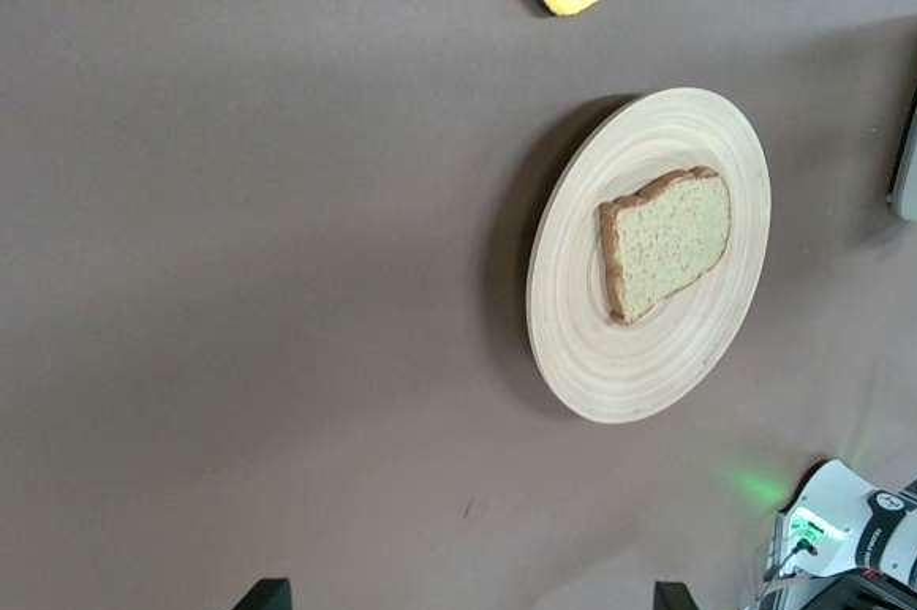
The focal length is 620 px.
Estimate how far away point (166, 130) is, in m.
0.33
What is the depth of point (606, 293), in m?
0.56
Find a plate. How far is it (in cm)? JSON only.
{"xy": [617, 372], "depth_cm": 59.1}
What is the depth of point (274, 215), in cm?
38.2
